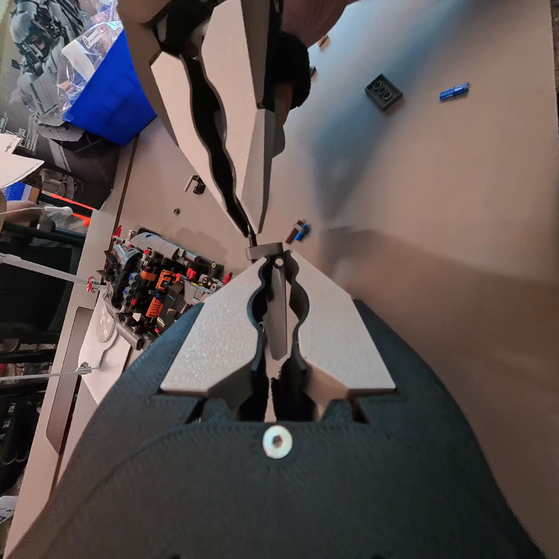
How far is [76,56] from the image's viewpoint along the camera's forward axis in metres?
0.377

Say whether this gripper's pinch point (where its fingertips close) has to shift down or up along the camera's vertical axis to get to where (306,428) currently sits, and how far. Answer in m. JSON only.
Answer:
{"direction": "down", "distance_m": 0.049}

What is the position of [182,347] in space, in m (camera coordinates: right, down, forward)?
(-0.031, 0.022, 0.075)

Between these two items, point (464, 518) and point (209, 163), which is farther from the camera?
point (209, 163)

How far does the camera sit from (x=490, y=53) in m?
0.156

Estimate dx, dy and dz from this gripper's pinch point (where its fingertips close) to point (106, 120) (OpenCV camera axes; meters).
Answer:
(-0.340, -0.296, 0.308)

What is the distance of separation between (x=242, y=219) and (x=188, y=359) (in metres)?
0.100

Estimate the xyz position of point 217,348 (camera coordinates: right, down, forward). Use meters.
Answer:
(-0.020, 0.022, 0.075)

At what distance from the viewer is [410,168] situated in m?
0.171

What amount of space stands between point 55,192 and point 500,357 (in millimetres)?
712

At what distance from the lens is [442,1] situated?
7.15 inches

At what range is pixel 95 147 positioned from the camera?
0.502m

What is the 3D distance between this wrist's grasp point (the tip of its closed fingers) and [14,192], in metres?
1.918

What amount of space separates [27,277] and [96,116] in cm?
87.8

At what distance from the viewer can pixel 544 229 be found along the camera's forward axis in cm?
12.6

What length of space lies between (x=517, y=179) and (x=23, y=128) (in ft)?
2.243

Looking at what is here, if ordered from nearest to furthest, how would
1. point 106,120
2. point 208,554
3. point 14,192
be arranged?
point 208,554 → point 106,120 → point 14,192

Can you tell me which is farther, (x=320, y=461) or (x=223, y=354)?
(x=223, y=354)

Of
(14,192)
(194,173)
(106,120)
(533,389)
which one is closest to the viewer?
(533,389)

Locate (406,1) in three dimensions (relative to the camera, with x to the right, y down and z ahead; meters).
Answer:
(0.107, -0.236, 0.199)

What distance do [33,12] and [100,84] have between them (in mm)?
245

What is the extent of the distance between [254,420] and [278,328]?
99 millimetres

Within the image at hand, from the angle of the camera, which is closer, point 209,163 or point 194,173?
point 209,163

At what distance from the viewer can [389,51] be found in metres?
0.199

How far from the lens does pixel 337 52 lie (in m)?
0.232

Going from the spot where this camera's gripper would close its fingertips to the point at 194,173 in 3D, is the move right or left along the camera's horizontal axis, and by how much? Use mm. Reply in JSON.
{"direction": "left", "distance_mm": 123}

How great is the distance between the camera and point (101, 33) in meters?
0.338
